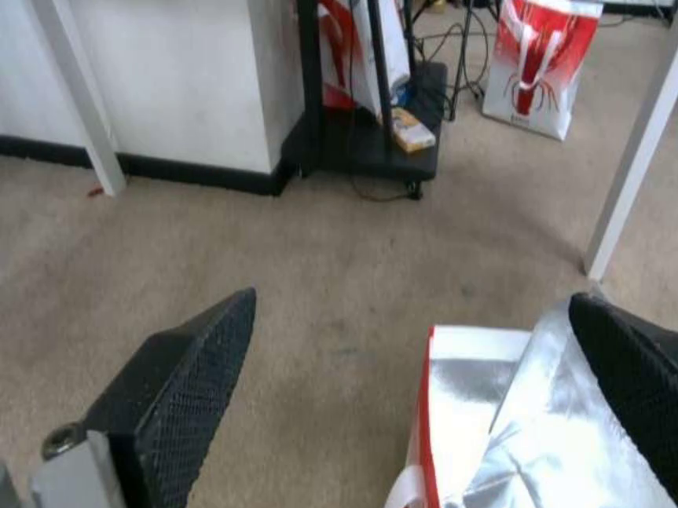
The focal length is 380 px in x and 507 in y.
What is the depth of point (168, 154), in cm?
101.2
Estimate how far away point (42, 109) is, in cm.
101.3
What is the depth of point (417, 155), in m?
1.012
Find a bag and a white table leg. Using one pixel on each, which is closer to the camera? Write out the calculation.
Bag: at (546, 36), depth ≈ 114.8 cm
White table leg: at (650, 122), depth ≈ 65.9 cm
Comparison: 65.9 < 114.8
Closer: white table leg
